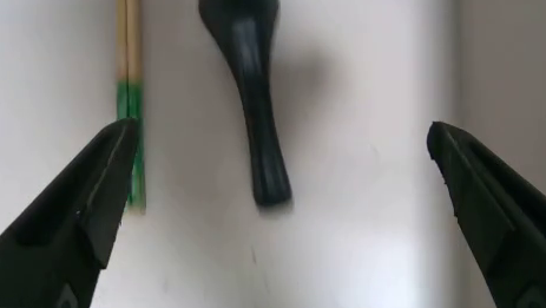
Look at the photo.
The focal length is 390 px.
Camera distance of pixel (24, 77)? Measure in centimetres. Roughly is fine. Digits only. 21
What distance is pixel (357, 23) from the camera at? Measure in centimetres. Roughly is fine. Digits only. 23
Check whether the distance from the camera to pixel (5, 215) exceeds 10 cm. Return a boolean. True
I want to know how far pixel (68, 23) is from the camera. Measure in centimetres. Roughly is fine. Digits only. 22
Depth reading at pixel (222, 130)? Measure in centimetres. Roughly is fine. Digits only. 22
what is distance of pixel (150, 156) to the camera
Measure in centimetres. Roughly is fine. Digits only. 22
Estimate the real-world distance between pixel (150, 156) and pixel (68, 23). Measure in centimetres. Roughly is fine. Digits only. 9
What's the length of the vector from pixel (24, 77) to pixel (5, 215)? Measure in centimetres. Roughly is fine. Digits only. 8
